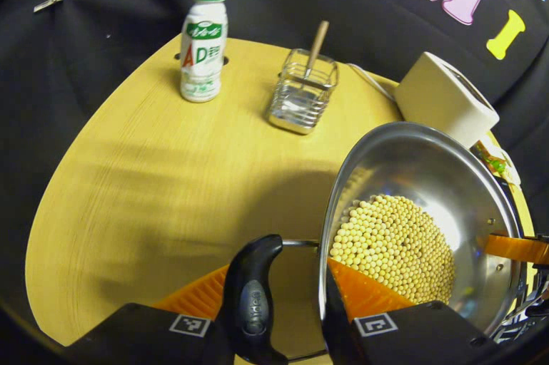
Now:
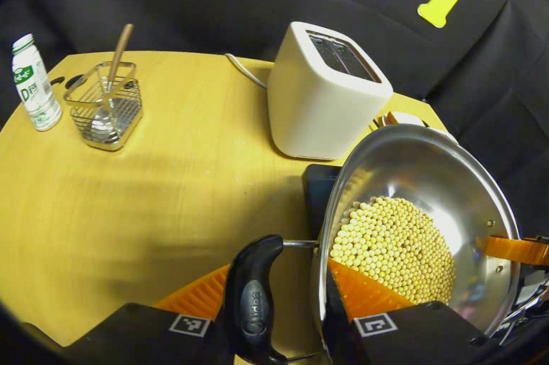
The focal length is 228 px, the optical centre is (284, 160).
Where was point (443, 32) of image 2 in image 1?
[502, 63]
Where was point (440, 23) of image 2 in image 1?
[501, 55]
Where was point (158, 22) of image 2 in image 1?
[285, 22]
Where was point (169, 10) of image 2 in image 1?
[300, 11]
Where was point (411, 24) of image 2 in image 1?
[481, 56]
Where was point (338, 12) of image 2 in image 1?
[433, 42]
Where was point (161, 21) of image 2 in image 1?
[288, 22]
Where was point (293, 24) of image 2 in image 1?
[427, 54]
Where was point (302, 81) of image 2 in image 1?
[454, 106]
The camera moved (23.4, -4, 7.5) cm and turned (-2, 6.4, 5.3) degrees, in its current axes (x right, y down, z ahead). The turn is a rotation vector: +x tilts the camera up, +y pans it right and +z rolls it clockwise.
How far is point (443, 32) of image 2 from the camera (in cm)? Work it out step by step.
Same point in image 1: (502, 63)
Lens distortion: too large to triangulate
Estimated depth ≈ 53.5 cm
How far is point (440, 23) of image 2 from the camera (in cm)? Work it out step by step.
Same point in image 1: (501, 55)
Lens distortion: too large to triangulate
Estimated depth ≈ 49.9 cm
